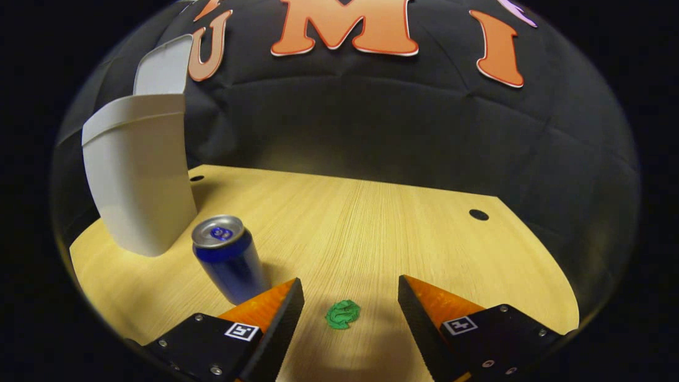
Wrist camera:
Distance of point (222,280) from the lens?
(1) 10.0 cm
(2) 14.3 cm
(2) 14.3 cm
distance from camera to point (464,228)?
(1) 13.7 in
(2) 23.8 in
(1) 13.7 in
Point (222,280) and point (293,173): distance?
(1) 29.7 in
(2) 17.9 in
(2) 17.9 in
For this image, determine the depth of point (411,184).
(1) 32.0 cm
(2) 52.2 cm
(2) 52.2 cm
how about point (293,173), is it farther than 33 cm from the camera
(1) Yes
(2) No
(1) Yes
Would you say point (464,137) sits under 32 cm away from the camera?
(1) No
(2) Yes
(1) No
